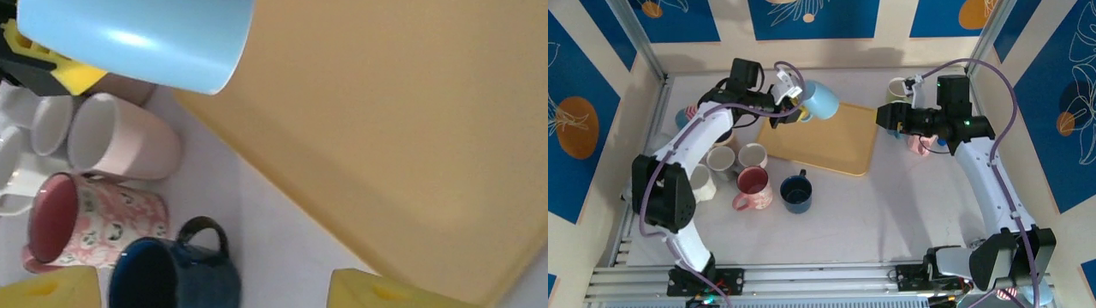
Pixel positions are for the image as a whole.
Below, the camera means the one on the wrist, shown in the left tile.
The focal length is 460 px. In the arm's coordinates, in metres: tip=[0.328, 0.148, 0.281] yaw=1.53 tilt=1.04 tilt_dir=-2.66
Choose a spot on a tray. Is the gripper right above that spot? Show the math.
Tray: at (396, 78)
Going straight down, the gripper lands at: (487, 301)
Offset right in the image: about -0.033 m
Offset up in the image: about 0.166 m
Image right, in the arm's axes = (cos(yaw), sin(yaw)) = (cos(1.53), sin(1.53)) = (0.041, 0.999)
Image up, in the arm's axes = (-sin(yaw), cos(yaw)) = (-0.999, 0.041)
Move = offset right * image right + offset up * image up = -0.033 * (0.041, 0.999) + 0.166 * (-0.999, 0.041) = (-0.167, -0.026) m
Target = tip + move = (0.328, 0.148) + (-0.167, -0.026) = (0.161, 0.122) m
Length of the move = sqrt((-0.167)^2 + (-0.026)^2) = 0.169 m
Lined up (within 0.02 m)? 0.169 >= 0.02, so no
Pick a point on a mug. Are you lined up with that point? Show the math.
Mug: at (135, 3)
Going straight down, the gripper lands at: (487, 301)
Offset right in the image: about -0.072 m
Offset up in the image: about 0.123 m
Image right, in the arm's axes = (cos(yaw), sin(yaw)) = (cos(1.53), sin(1.53)) = (0.041, 0.999)
Image up, in the arm's axes = (-sin(yaw), cos(yaw)) = (-0.999, 0.041)
Move = offset right * image right + offset up * image up = -0.072 * (0.041, 0.999) + 0.123 * (-0.999, 0.041) = (-0.126, -0.067) m
Target = tip + move = (0.328, 0.148) + (-0.126, -0.067) = (0.202, 0.081) m
Length of the move = sqrt((-0.126)^2 + (-0.067)^2) = 0.143 m
Lined up (within 0.02 m)? 0.143 >= 0.02, so no
